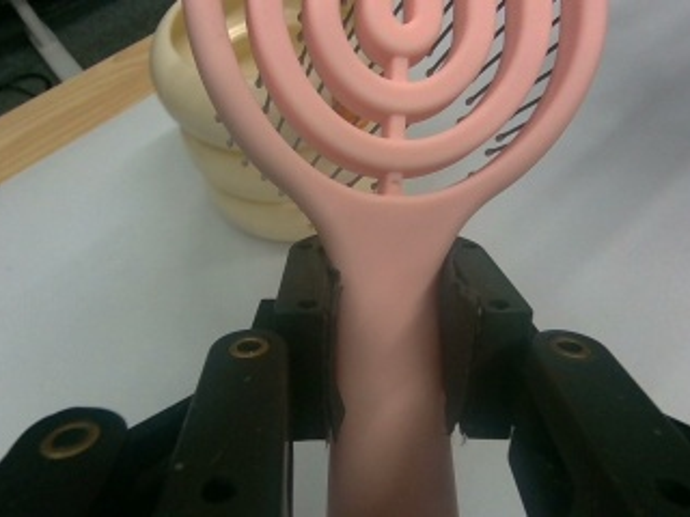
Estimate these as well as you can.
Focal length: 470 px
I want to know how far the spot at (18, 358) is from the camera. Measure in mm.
225
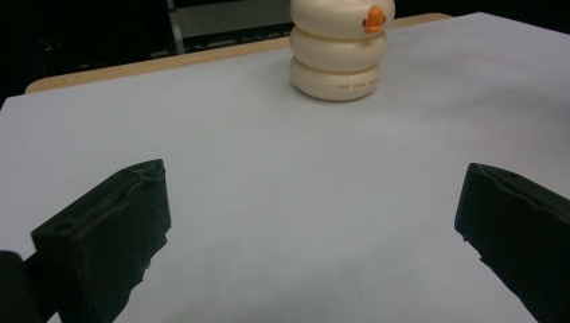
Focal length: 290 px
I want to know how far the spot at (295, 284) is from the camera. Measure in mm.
161
